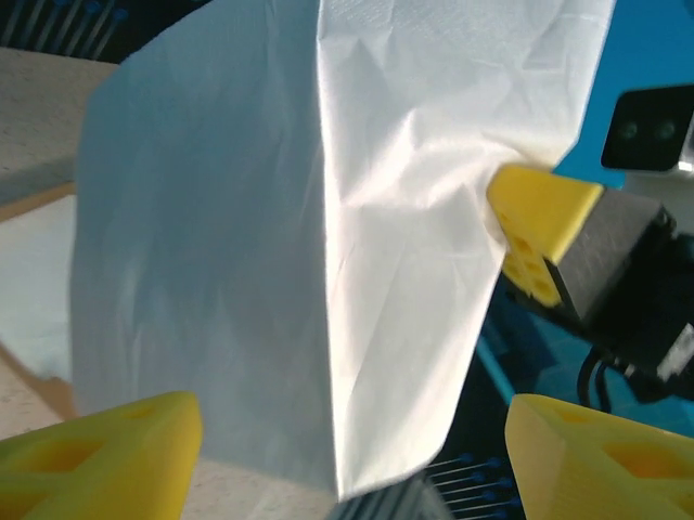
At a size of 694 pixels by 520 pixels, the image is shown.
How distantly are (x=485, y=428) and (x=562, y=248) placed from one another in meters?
0.583

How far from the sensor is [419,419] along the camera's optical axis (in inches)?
5.70

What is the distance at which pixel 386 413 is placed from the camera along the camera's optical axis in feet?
0.468

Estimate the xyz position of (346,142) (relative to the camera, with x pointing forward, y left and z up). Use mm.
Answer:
(137, 0, 38)

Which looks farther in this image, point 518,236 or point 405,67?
point 518,236

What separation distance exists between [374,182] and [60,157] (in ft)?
1.633

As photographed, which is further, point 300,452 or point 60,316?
point 60,316

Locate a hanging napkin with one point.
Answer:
(271, 238)

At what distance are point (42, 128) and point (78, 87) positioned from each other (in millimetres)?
98

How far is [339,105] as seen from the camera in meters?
0.137

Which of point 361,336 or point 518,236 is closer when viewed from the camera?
point 361,336

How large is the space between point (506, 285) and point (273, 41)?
153 mm

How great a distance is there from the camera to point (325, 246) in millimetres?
137

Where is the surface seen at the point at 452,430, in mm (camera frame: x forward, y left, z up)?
(693, -175, -283)

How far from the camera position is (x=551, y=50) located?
0.523 ft

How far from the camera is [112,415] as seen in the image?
77 millimetres

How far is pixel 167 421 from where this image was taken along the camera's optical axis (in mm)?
79

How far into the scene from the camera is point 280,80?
5.73 inches
